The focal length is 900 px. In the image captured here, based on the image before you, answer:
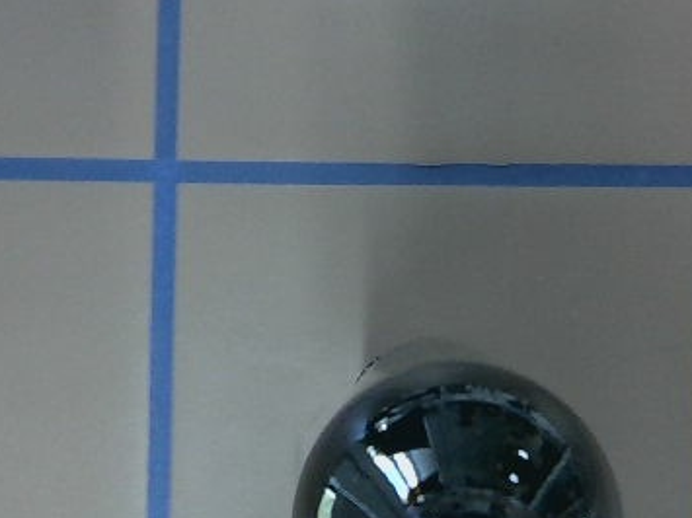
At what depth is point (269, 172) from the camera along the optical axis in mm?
394

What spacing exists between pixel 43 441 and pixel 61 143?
5.06 inches

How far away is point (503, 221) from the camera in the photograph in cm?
39.0

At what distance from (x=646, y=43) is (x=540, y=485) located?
0.874 ft

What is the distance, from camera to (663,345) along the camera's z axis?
15.21 inches

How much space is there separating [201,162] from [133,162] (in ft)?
0.096

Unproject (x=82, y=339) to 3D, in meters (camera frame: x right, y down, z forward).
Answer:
(-0.113, 0.035, 0.395)

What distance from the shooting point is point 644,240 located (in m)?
0.388

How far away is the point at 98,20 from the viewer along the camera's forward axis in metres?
0.399

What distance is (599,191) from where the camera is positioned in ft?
1.278

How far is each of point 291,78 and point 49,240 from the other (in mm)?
125

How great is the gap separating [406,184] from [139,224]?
0.116 m

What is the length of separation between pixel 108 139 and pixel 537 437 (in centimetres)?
26.6

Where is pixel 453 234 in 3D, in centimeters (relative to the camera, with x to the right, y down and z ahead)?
(4.7, -1.1, 39.1)

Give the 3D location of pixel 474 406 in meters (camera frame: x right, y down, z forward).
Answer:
(0.028, 0.032, 0.194)

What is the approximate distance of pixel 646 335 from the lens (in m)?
0.387

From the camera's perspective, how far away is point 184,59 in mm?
397

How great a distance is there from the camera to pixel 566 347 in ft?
1.272
